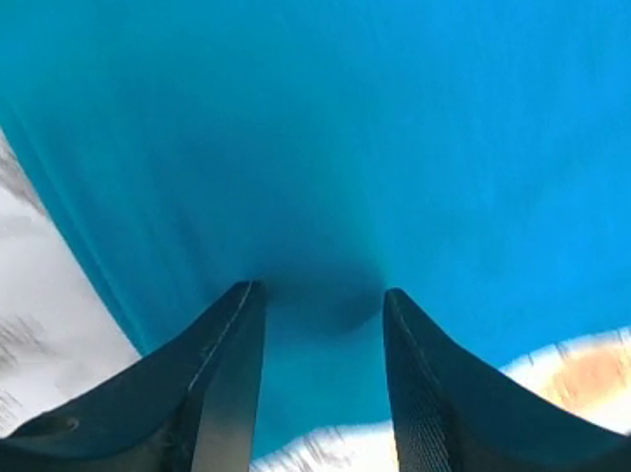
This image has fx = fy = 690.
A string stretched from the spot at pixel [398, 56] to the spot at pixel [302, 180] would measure 3 cm.
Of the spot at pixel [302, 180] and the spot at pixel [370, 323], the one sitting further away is the spot at pixel [370, 323].
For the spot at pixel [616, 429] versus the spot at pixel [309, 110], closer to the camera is the spot at pixel [309, 110].
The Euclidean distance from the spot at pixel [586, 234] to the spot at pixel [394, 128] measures 6 cm.
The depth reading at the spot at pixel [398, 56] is 13 cm.
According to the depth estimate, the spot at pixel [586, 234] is 16 cm from the camera.
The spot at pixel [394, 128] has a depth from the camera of 13 cm.
